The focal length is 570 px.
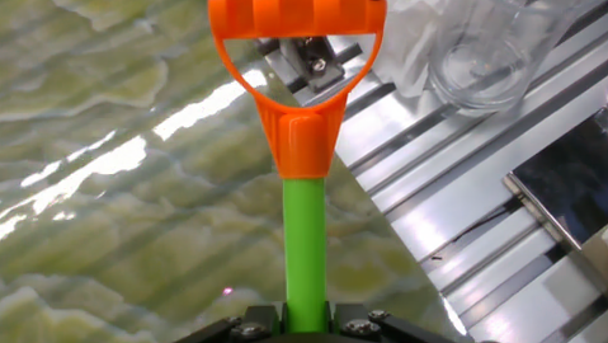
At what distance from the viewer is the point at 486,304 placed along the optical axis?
14.12 inches

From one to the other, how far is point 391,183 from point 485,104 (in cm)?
8.8

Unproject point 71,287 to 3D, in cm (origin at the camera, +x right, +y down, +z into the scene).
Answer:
(-14.6, 7.3, 36.8)

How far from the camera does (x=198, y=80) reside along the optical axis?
1.386 feet

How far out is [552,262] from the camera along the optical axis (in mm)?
367

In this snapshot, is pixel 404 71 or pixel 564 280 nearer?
pixel 564 280

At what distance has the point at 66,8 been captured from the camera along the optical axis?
45.0 centimetres

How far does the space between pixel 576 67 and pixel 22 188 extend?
0.40 metres

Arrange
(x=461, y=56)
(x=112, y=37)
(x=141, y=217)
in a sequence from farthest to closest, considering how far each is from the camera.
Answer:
(x=112, y=37)
(x=461, y=56)
(x=141, y=217)

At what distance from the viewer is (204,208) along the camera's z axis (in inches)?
15.18

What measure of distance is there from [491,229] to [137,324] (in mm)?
233

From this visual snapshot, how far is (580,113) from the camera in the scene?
1.335 ft

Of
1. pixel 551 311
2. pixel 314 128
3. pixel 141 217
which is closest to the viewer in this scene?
pixel 314 128

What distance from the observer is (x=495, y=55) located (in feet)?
1.25

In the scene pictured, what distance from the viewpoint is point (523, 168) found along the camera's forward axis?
1.247 feet

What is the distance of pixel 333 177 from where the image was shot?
15.41 inches

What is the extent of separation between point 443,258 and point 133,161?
21.9cm

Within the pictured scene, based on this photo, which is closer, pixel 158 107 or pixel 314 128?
pixel 314 128

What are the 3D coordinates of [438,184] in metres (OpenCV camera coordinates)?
(0.092, 0.009, 0.389)

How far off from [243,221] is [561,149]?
0.722ft

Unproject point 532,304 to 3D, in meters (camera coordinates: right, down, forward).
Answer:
(0.142, 0.082, 0.358)

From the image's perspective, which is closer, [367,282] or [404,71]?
[367,282]

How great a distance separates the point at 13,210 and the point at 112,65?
4.85 inches
